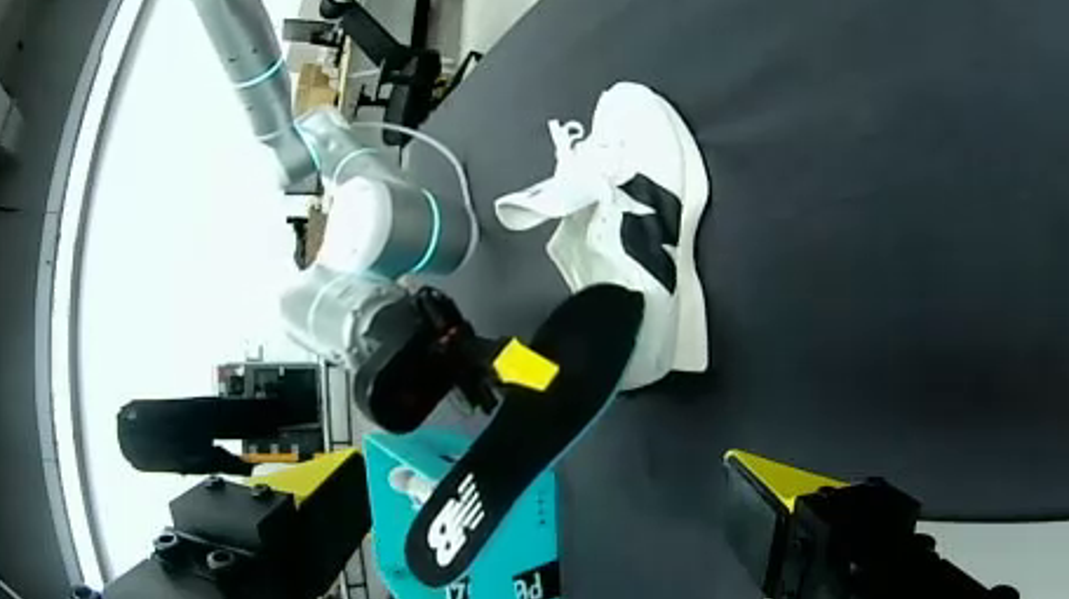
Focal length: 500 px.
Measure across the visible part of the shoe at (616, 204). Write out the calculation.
Real size ~ 23.5 cm
Edge pixels: (556, 122), (706, 329)
Size in the image = sqrt((706 - 556)**2 + (329 - 122)**2) = 256 px
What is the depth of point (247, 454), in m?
2.15
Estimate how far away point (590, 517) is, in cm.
52.6
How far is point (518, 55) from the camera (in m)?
0.74
